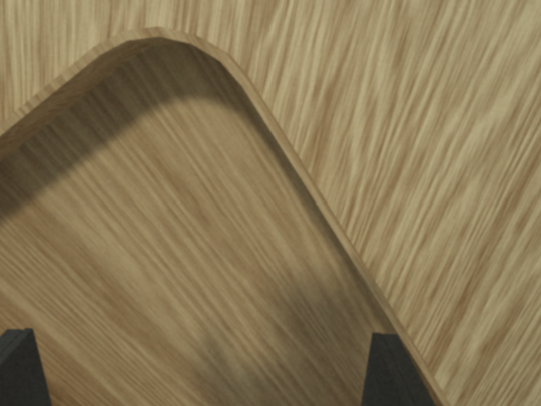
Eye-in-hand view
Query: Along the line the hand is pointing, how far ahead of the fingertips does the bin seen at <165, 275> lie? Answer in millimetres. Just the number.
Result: 154
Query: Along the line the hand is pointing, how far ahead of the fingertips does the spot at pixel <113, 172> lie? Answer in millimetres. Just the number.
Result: 152
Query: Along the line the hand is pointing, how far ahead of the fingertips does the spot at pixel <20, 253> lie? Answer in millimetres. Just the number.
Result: 152
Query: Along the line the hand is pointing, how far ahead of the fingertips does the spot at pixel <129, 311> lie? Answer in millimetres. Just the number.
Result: 154
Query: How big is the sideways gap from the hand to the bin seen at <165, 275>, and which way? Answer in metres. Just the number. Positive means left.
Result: 0.047
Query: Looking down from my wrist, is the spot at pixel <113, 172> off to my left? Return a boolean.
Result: True
